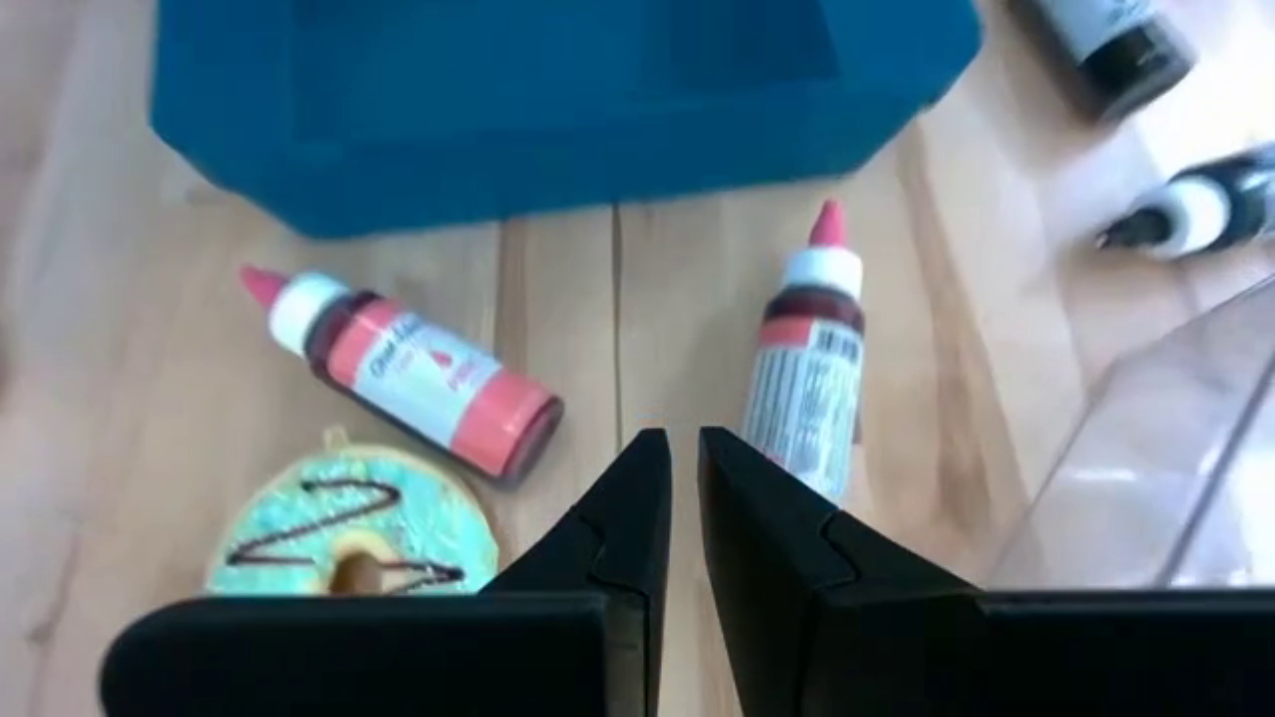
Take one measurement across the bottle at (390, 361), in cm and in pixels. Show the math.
Actual span ≈ 3.2 cm
Opposite edges: (365, 406), (417, 316)
Apparent span = √((417 − 365)² + (406 − 316)²) = 104 px
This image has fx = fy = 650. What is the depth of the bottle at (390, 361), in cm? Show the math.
Distance from the camera = focal length × actual span / apparent span = 650 × 3.2 / 104 = 20.0 cm
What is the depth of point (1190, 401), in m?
0.241
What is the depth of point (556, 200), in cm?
23.9
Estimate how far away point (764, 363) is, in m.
0.209
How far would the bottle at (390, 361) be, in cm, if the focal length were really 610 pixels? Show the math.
Distance from the camera = focal length × actual span / apparent span = 610 × 3.2 / 104 = 18.8 cm
